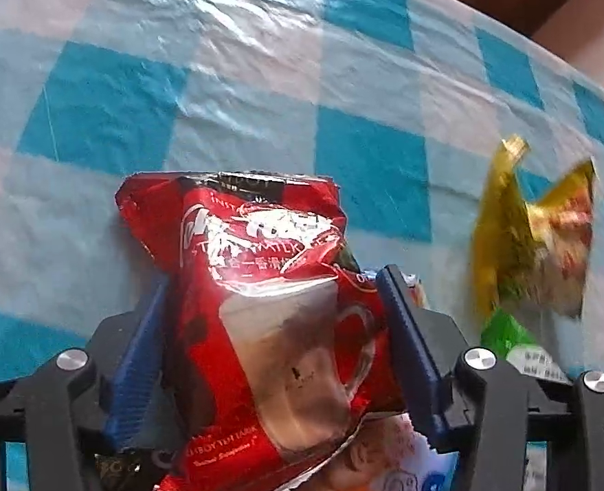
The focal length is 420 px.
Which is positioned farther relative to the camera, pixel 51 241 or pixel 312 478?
pixel 51 241

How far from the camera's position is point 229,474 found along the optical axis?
7.8 cm

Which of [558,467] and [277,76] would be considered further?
[277,76]

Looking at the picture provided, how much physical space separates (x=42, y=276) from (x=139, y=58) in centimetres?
9.6

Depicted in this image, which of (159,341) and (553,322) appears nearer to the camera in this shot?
(159,341)

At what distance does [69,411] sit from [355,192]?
134 millimetres

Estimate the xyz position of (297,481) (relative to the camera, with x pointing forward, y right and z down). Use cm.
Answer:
(8.7, 0.0, 5.5)

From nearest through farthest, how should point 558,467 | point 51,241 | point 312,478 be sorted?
point 558,467, point 312,478, point 51,241

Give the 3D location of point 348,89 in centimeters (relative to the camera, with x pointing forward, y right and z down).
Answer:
(18.4, 2.2, -7.1)

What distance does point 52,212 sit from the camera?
12.3cm

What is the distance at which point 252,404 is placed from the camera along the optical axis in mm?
86

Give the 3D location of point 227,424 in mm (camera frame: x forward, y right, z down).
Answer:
(83, -15, 38)

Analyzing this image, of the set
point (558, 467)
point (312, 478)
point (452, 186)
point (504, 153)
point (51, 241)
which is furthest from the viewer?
point (452, 186)

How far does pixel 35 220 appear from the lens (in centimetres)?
12.0

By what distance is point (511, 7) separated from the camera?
1.158 m

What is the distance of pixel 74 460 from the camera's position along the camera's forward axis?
2.03 inches

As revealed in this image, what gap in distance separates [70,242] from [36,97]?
6.0 centimetres

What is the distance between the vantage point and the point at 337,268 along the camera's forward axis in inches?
4.15

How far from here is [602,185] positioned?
0.249m

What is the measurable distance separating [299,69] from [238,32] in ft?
0.110

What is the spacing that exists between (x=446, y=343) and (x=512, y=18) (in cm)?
154.9

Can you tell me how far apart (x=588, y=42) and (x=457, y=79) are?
3.855 feet

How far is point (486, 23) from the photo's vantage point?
0.837ft
